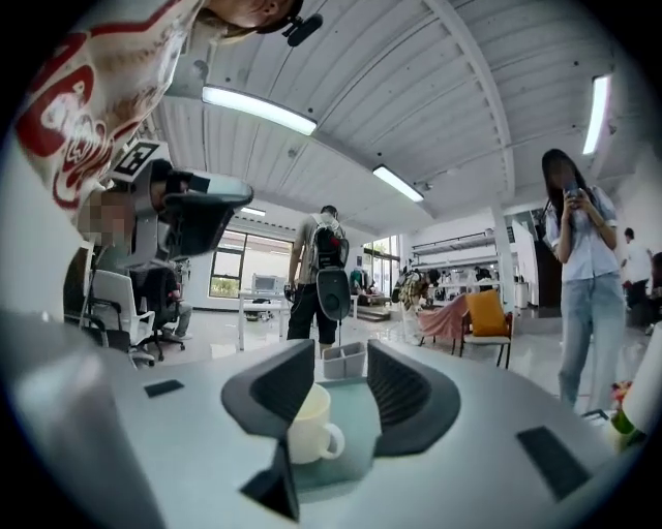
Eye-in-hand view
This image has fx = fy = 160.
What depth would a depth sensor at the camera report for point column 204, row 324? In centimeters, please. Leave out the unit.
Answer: 265
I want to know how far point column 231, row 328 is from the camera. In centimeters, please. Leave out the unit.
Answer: 285
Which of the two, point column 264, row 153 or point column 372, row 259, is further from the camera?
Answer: point column 372, row 259
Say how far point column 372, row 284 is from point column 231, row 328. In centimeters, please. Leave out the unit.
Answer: 495
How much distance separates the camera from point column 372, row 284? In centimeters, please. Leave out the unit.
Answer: 606
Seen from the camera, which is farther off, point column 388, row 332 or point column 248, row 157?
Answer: point column 388, row 332
